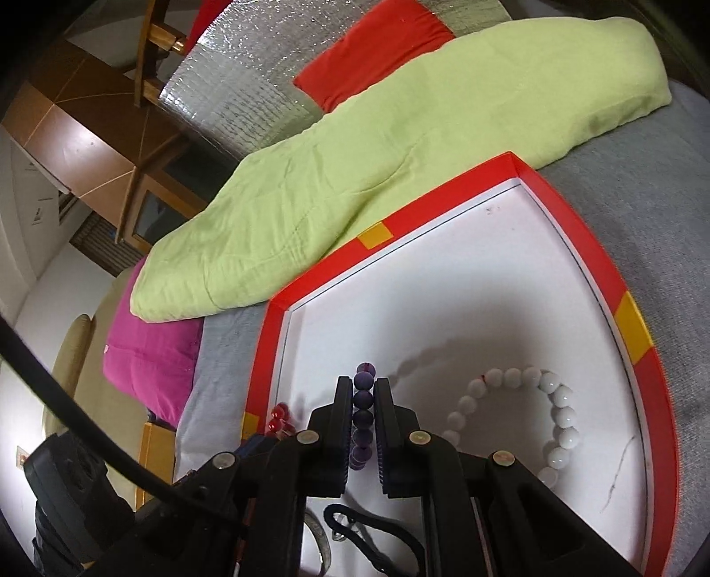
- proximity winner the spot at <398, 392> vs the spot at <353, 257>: the spot at <398, 392>
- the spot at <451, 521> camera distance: 4.4 centimeters
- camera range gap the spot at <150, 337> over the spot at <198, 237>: 5.7 centimeters
